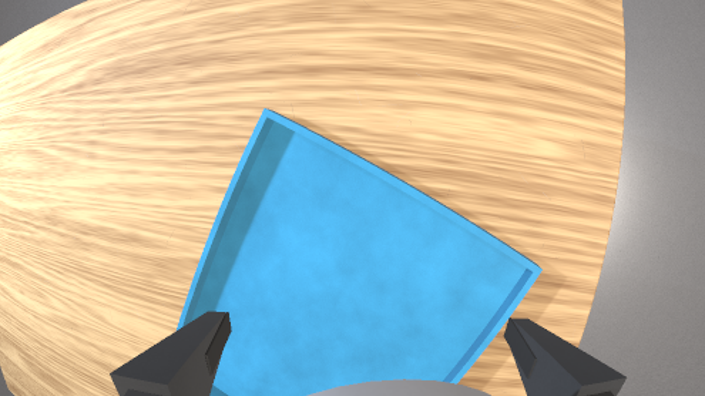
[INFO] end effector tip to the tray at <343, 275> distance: 19 cm.
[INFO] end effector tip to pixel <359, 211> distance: 18 cm.
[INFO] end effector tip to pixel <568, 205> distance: 23 cm.
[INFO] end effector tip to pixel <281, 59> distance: 25 cm.
